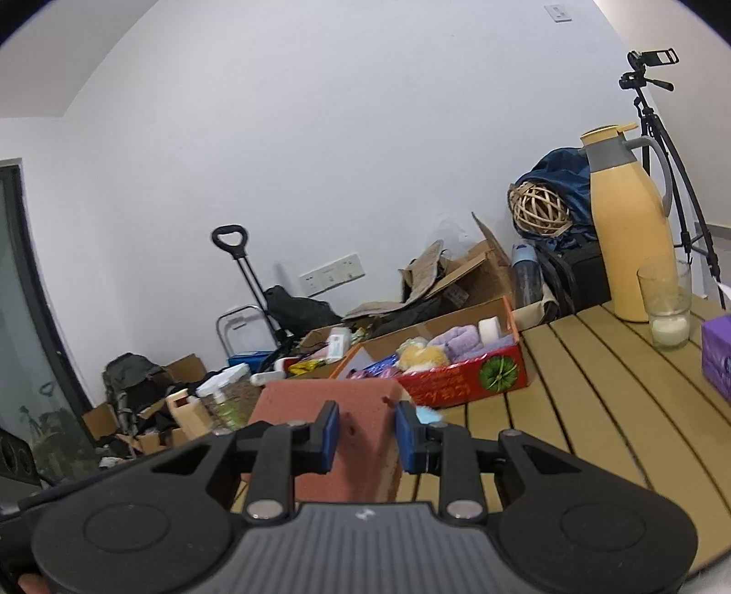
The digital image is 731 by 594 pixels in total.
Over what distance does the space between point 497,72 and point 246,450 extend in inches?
51.89

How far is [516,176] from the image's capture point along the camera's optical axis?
3.261 feet

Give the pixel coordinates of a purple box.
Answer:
[717,360]

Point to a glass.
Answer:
[664,305]

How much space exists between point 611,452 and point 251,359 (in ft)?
4.296

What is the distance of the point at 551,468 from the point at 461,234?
42.18 inches

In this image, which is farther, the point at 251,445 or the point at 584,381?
the point at 584,381

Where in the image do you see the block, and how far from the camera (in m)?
(352, 411), 0.148 m

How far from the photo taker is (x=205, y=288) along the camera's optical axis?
1436 mm

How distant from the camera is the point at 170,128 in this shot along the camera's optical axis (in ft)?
3.944

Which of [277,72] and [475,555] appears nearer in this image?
[475,555]

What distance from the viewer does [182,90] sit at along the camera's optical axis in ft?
3.684

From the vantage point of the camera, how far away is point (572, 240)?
82.6cm

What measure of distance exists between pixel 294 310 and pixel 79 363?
4.730 ft

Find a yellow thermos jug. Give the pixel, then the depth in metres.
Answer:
[632,238], 0.377 metres

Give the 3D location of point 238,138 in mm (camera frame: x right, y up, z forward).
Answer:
(-526, 790, 1165)

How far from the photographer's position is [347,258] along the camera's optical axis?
4.086 ft

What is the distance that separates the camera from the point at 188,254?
55.02 inches

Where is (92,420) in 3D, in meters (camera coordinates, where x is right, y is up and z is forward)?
(-1.504, -0.491, 1.365)

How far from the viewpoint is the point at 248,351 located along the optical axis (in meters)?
1.485

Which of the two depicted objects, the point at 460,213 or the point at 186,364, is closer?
the point at 460,213
